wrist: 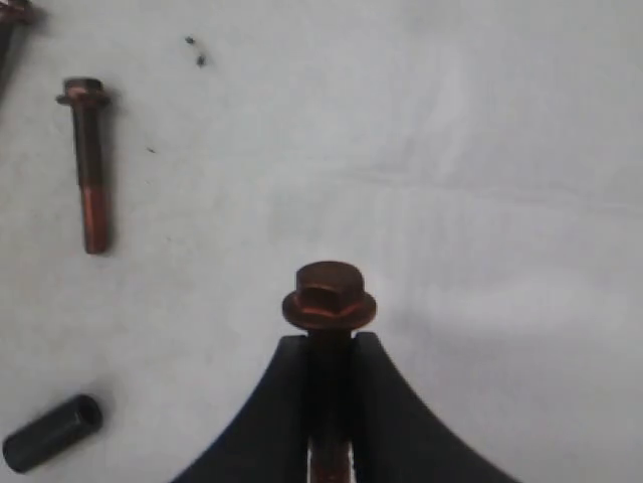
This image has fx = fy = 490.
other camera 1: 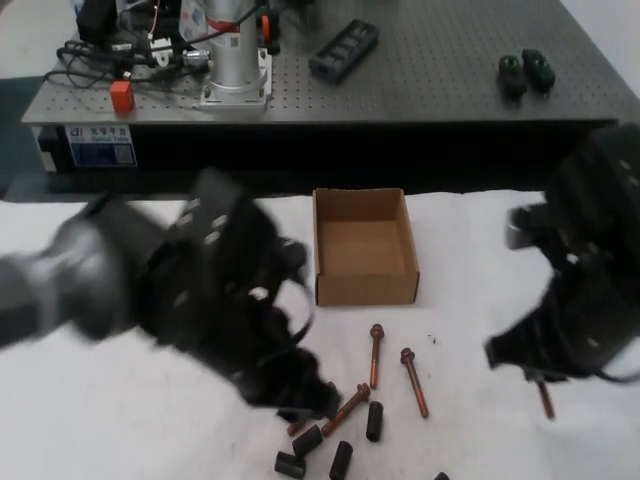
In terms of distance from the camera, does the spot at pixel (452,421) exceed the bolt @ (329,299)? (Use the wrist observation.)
Yes.
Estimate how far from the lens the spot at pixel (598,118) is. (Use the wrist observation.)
24.7 centimetres.
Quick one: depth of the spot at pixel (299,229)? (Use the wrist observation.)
24.0 centimetres.
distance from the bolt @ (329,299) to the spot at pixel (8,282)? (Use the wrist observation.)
20.3 centimetres.
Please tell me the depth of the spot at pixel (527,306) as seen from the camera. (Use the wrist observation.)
24.8 centimetres.
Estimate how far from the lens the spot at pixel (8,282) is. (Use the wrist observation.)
23.3 centimetres.
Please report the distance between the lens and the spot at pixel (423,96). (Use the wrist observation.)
24.2 centimetres.
